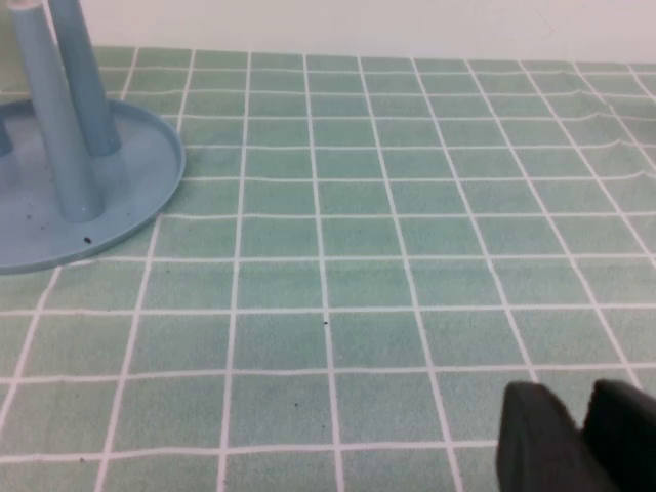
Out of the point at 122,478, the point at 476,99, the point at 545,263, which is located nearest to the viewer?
the point at 122,478

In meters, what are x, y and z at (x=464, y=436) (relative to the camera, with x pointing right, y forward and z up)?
(0.063, 0.270, -0.079)

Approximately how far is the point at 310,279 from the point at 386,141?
0.500 ft

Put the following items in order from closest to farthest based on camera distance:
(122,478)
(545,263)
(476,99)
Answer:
(122,478)
(545,263)
(476,99)

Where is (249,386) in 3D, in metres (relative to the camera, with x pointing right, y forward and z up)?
(-0.032, 0.282, -0.060)

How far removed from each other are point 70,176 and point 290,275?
0.132 m

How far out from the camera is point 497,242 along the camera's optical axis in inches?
14.41

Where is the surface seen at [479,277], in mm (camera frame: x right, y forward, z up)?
(88, 343, -12)

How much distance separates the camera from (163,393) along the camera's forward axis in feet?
0.912

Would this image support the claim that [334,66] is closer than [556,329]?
No

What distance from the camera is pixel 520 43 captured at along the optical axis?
55.4cm

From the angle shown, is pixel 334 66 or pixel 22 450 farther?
pixel 334 66

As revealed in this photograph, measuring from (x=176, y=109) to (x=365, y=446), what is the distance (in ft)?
0.980

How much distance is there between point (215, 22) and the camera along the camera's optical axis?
0.526m

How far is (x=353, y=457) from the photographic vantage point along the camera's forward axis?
260mm

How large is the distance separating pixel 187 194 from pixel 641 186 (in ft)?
0.982

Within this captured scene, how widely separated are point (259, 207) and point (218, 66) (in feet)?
0.617

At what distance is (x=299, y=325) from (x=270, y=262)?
4.8 cm

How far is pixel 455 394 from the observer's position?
0.935 ft

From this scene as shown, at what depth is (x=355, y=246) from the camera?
0.356 metres

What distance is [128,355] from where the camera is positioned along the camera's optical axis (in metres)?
0.292

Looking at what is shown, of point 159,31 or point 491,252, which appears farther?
point 159,31

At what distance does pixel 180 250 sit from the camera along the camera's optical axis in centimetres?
34.7
